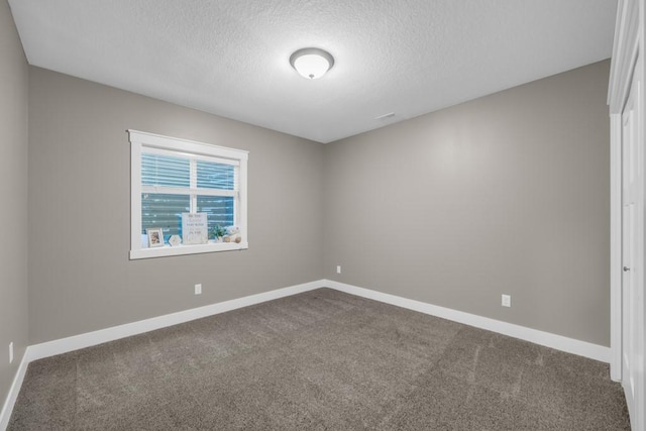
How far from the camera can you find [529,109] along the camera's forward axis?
9.05 feet

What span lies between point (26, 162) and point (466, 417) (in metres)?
3.74

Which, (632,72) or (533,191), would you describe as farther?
(533,191)

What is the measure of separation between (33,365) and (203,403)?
1601 millimetres

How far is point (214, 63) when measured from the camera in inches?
95.3

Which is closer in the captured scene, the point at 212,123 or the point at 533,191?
the point at 533,191

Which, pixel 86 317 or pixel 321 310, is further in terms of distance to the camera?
pixel 321 310

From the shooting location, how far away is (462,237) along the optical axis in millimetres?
3254

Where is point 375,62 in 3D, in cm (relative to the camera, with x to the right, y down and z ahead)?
(44, -128, 240)

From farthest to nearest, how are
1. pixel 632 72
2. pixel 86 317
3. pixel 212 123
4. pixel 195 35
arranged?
pixel 212 123
pixel 86 317
pixel 195 35
pixel 632 72

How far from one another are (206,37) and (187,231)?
7.08 feet

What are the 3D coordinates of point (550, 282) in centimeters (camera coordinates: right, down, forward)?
(209, 61, 264)

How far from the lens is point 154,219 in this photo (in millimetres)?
3238

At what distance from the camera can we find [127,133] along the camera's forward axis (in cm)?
292

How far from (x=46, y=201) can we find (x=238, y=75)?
6.58ft

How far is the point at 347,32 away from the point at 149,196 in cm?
263

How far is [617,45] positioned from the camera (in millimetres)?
1576

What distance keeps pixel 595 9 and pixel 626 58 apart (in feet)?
1.65

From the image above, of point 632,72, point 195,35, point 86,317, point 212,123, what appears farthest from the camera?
point 212,123

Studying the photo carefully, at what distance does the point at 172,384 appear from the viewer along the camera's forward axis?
209 centimetres

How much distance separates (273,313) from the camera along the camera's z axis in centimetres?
358

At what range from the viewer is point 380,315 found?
138 inches

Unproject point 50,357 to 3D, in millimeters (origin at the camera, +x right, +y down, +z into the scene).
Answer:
(-2320, 1214, 2451)
